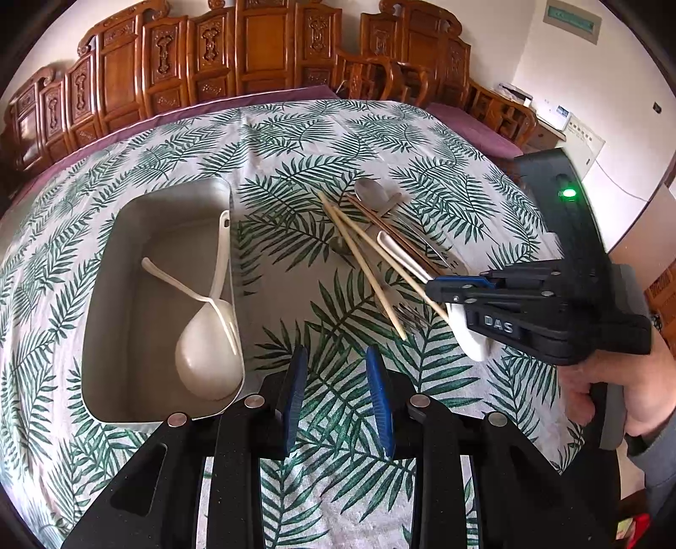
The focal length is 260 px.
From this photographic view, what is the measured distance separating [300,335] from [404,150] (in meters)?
0.37

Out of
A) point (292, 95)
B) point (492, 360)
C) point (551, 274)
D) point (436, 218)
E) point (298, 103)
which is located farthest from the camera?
point (292, 95)

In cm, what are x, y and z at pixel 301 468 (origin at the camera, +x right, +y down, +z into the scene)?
(-2.4, 12.0, 14.1)

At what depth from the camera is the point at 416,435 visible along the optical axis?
6.8cm

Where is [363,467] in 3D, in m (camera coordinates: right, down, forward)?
(0.018, 0.122, 0.146)

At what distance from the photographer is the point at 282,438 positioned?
2.70 inches

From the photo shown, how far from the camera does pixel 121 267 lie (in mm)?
176

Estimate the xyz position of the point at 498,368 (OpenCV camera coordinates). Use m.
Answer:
(0.147, 0.073, 0.197)

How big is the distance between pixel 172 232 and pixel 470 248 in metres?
0.34

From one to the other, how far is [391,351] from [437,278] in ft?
0.26

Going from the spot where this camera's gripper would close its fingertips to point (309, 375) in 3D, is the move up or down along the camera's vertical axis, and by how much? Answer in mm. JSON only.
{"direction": "down", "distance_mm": 29}

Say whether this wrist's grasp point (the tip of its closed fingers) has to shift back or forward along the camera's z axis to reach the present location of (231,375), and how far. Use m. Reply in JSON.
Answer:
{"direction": "forward", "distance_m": 0.026}

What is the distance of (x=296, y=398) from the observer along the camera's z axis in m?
0.09

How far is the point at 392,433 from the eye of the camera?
7.1cm

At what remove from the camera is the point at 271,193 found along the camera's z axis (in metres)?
0.29

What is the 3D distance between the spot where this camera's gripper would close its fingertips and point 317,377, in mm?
59

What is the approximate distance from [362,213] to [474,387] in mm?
212

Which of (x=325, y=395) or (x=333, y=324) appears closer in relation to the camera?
(x=325, y=395)

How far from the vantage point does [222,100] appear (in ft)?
2.63

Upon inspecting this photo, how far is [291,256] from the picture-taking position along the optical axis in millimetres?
238

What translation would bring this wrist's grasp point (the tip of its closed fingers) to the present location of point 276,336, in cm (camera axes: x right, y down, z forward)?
(-4.6, 0.3, 6.3)

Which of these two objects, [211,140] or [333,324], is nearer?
[333,324]

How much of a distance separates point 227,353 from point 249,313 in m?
0.05

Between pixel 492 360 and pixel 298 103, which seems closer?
pixel 492 360

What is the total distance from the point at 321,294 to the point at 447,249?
6.01 inches

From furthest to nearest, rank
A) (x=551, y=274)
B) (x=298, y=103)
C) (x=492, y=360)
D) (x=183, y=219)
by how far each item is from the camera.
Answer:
1. (x=298, y=103)
2. (x=183, y=219)
3. (x=492, y=360)
4. (x=551, y=274)

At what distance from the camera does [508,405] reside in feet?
0.58
